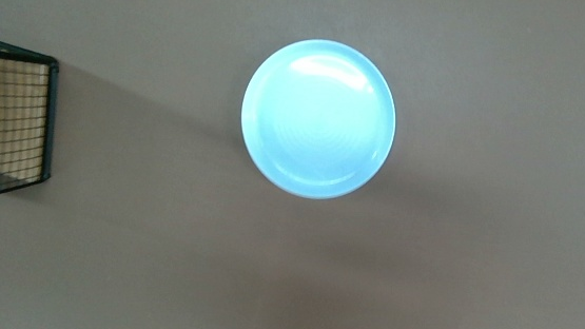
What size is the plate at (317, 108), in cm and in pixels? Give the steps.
Real span: about 18.6 cm
Edges: (318, 40), (318, 197)
Span in pixels = 197 - 40 = 157 px
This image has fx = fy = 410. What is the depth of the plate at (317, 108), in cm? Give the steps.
Depth = focal length * real span / span in pixels = 410 * 18.6 / 157 = 48.6 cm
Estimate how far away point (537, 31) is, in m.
0.468
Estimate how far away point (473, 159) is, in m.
0.513
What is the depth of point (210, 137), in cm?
51.6
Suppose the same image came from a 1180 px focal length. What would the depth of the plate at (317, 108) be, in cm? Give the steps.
Depth = focal length * real span / span in pixels = 1180 * 18.6 / 157 = 139.8 cm
